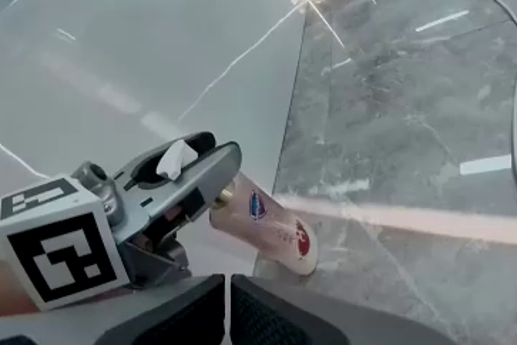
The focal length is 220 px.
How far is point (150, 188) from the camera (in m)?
0.17
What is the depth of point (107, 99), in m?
0.27
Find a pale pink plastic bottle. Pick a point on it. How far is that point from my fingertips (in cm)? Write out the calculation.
Where the fingertips would meet: at (217, 274), depth ≈ 10.7 cm
Pale pink plastic bottle: at (264, 220), depth ≈ 24.4 cm
Ahead = object depth − fingertip depth = 24.4 − 10.7 = 13.7 cm
Right of the fingertips ≈ 4.6 cm
Down from the fingertips ≈ 0.2 cm
Distance = √(ahead² + right² + down²) = √(13.7² + 4.6² + 0.2²) = 14.5 cm
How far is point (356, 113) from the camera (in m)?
0.36
